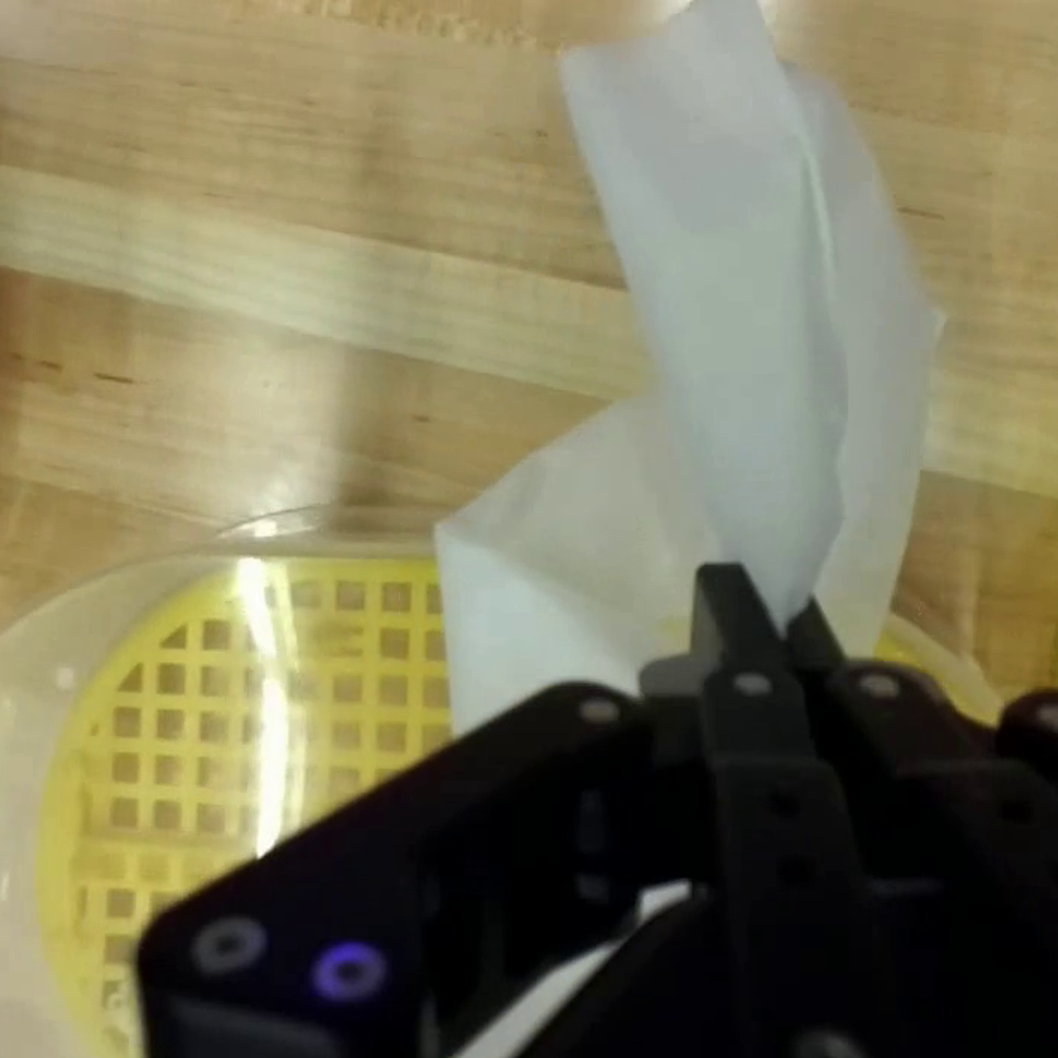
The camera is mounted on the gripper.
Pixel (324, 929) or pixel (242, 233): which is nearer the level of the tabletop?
pixel (242, 233)
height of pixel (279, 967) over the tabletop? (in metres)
0.188
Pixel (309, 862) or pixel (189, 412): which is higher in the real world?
pixel (309, 862)
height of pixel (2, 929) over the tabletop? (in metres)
0.017
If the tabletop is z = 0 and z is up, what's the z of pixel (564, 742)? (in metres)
0.153
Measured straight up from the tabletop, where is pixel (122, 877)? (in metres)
0.015
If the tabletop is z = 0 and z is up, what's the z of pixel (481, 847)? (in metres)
0.165
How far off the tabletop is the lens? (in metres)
0.264
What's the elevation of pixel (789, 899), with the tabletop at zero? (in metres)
0.181
